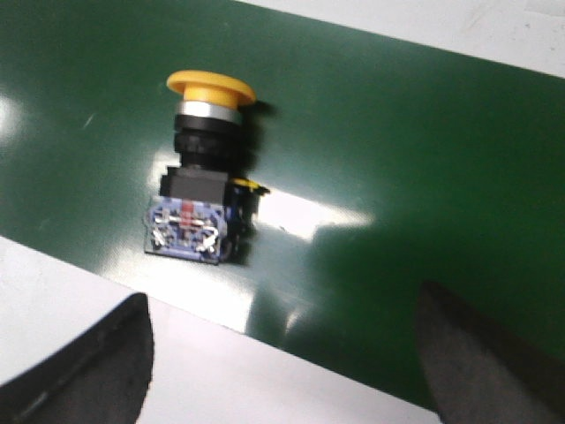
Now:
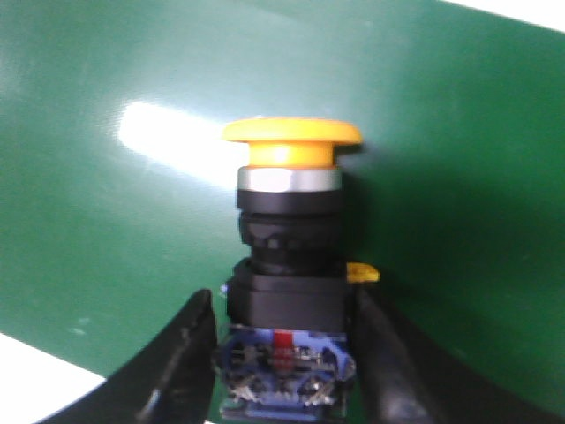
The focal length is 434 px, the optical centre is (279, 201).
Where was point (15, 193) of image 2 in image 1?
[120, 177]
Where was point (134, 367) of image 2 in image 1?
on the gripper
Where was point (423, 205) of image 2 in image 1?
[401, 177]
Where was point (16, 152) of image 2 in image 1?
[121, 150]
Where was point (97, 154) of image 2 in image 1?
hidden
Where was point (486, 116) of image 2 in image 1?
[441, 116]
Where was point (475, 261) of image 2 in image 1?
[438, 213]
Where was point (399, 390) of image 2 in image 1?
on the gripper
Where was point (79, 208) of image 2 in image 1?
hidden
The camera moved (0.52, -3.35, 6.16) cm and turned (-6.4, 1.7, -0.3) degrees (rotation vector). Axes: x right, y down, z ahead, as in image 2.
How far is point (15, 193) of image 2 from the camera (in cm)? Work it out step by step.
Match in image 1: (120, 177)
Lens distortion: small
Without the rotation = (120, 177) rotated by (6.4, -1.7, 0.3) degrees = (103, 126)
Disparity in x = 103 - 15 = 88 px
Pixels from centre = 103 - 279 = -176 px
Depth = (focal length * move right - pixels from centre * move ahead) / disparity = (434 * 0.52 - (-176) * 6.16) / 88 = (225.68 - (-1084.16)) / 88 = 1309.84 / 88 = 14.9 cm
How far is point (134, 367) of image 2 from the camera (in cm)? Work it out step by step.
Match in image 1: it moves with the camera, so can't triangulate
Depth by eye ~ 7.8 cm
